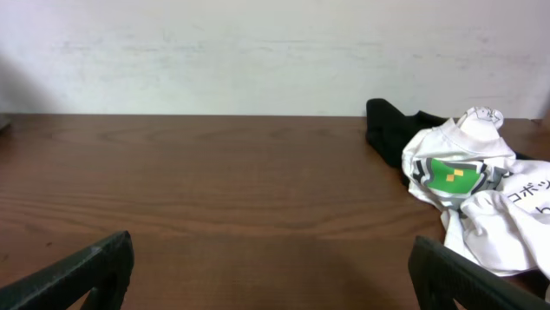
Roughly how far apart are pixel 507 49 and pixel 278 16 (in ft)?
1.46

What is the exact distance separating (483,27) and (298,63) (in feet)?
1.14

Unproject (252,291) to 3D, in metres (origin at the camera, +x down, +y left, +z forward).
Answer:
(0.129, 0.022, 0.265)

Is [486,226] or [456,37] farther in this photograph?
[456,37]

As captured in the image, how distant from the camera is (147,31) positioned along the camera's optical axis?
0.54 m

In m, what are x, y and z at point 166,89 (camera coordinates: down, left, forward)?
(-0.141, 0.230, 0.594)

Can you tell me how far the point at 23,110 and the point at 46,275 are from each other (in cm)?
78.6

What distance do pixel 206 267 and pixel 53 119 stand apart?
55.9cm

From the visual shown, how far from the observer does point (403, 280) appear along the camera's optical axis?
0.904ft

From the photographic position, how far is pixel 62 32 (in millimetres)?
543

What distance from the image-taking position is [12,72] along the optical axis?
1.932 ft

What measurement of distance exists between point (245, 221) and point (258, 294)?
98mm

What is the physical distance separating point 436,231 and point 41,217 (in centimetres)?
48.3

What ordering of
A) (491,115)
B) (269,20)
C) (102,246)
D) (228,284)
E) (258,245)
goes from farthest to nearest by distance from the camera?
(269,20) → (491,115) → (258,245) → (228,284) → (102,246)

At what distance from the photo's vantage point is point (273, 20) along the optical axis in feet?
1.70

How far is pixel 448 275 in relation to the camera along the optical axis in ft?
0.25

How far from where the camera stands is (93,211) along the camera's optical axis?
35.6cm

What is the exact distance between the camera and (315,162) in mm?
458

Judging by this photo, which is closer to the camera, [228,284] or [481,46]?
[228,284]

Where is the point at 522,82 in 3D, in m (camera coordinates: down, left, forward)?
(-0.149, -0.505, 0.574)

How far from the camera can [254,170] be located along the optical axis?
43.7 centimetres

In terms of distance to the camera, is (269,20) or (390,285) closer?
(390,285)

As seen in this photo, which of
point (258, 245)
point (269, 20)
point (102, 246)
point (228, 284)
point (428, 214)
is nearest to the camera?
point (102, 246)
